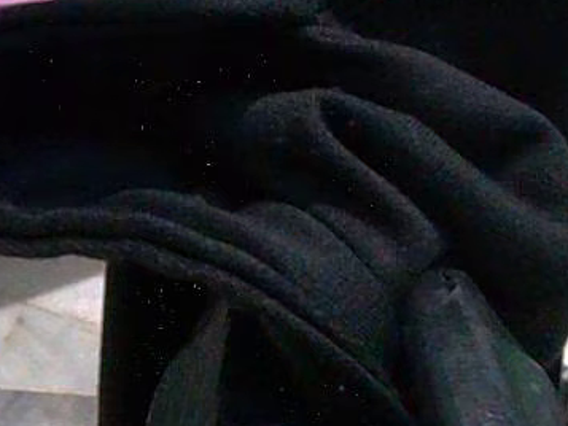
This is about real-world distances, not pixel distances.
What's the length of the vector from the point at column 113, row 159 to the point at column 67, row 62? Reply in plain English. roughly 13 mm
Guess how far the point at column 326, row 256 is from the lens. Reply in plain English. Roughly 66 mm.
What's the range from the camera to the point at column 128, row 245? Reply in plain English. It's roughly 64 mm from the lens.
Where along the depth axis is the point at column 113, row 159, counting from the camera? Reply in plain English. Around 80 mm.
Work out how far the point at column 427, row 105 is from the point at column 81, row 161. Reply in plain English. I get 43 mm.
